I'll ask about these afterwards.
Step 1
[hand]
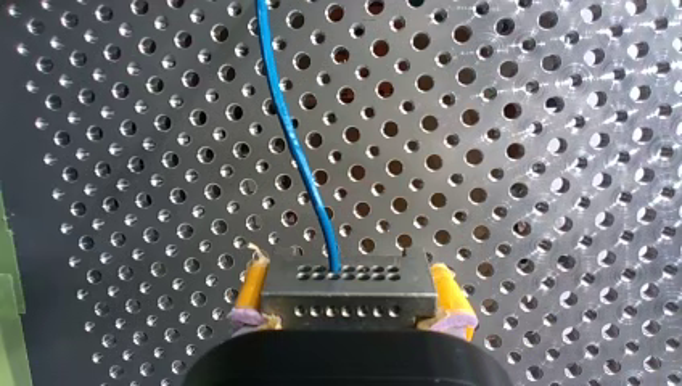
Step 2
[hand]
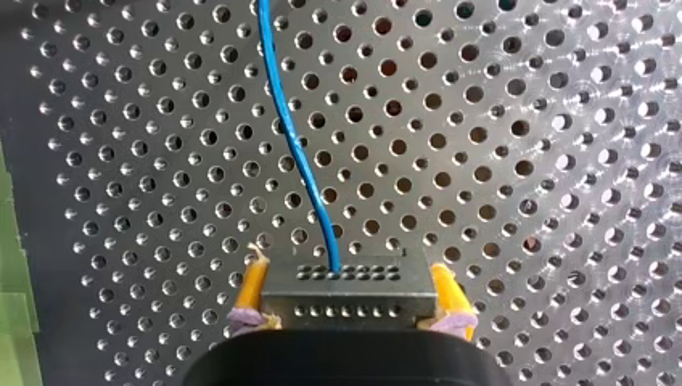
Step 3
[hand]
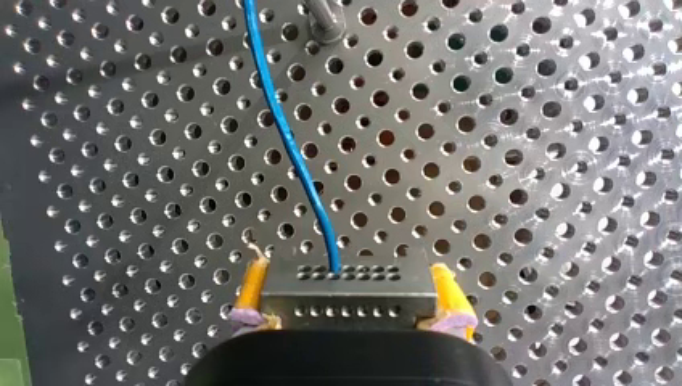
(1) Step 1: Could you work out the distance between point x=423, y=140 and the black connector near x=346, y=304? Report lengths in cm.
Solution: Best guess: 15.2 cm.
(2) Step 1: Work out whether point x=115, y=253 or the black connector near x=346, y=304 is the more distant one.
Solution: Point x=115, y=253 is further.
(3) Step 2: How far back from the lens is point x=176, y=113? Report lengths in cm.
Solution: The camera is 25.9 cm from point x=176, y=113.
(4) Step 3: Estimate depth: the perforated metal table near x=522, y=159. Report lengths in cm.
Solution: Somewhere near 23.6 cm.
